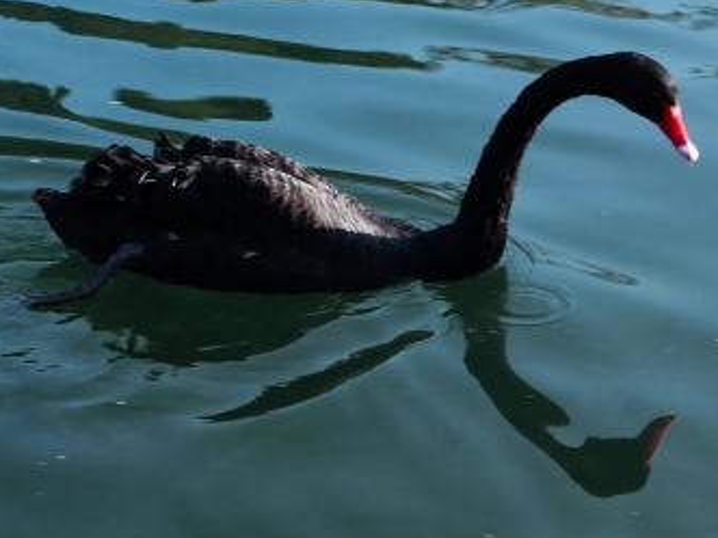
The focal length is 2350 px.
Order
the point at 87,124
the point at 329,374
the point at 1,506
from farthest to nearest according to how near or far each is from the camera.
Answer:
the point at 87,124
the point at 329,374
the point at 1,506

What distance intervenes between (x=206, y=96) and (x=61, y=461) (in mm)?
3259

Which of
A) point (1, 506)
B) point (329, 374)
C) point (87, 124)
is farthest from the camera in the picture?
point (87, 124)

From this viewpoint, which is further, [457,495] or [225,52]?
[225,52]

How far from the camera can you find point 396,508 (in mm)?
5711

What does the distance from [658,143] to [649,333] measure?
199 centimetres

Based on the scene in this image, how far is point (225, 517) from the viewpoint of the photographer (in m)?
5.58

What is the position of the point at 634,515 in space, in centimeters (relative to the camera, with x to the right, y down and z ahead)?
(68, 61, 585)

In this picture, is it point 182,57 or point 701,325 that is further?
point 182,57

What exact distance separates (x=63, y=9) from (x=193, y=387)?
3.89 m

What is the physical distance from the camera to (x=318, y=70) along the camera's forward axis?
9316 mm

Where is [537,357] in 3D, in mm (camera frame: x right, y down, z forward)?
(513, 255, 6819)

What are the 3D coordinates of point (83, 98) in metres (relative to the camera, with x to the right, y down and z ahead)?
(-1.02, -0.63, 8.70)

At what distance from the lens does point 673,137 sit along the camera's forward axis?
712 centimetres

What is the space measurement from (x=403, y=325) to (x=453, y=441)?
80 cm

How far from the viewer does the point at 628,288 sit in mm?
7334

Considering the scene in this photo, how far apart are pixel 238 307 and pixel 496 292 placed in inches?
32.8

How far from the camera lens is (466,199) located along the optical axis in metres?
7.22

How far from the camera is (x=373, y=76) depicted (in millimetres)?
9272

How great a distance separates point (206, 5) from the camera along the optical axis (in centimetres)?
1014

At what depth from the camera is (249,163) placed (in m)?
7.07

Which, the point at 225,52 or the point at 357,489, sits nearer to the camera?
the point at 357,489

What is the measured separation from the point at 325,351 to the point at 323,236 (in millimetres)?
462
